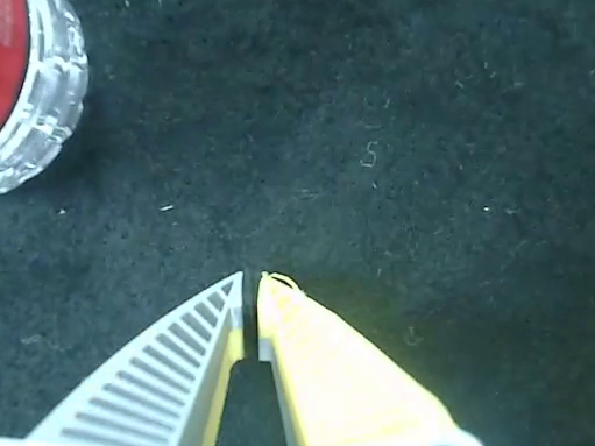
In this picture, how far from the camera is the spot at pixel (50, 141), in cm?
Roughly 11.7 cm from the viewpoint.
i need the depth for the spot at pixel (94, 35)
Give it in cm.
It's about 12.8 cm away.
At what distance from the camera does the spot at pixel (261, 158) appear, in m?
Its depth is about 0.131 m.
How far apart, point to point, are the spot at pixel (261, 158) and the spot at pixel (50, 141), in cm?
Around 4.9 cm.
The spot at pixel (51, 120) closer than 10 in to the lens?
yes
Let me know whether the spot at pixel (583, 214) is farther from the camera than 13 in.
no
